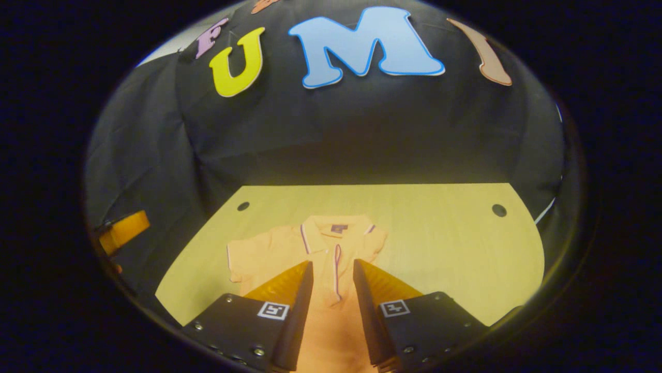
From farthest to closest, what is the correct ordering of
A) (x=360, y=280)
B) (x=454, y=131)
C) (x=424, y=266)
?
(x=454, y=131) > (x=424, y=266) > (x=360, y=280)

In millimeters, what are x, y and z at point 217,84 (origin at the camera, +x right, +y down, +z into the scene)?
(-460, -489, 411)

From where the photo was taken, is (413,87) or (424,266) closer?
(424,266)

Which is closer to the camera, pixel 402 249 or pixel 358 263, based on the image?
pixel 358 263

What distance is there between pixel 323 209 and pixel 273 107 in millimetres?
394

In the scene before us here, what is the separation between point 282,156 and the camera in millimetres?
550

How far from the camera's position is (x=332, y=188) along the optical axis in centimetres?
55.9

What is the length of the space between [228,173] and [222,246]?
0.46 meters

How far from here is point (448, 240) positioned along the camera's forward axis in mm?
284

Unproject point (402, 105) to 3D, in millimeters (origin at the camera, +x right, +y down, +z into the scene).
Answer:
(180, -245, 342)

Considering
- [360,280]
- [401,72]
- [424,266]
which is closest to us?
[360,280]

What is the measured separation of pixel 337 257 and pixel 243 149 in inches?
22.28

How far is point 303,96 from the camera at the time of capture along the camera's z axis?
399mm

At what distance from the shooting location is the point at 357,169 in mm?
509

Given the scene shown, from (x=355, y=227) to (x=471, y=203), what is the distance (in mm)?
354

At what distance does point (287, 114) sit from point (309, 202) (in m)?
0.32

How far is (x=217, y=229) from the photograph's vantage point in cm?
45.7

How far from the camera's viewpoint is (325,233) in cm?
38.3

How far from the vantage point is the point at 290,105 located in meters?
0.43

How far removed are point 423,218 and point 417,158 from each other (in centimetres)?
19.6

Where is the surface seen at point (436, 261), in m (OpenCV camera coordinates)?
(0.205, 0.157, 0.249)

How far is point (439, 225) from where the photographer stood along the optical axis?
1.073ft

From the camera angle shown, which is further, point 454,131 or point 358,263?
point 454,131
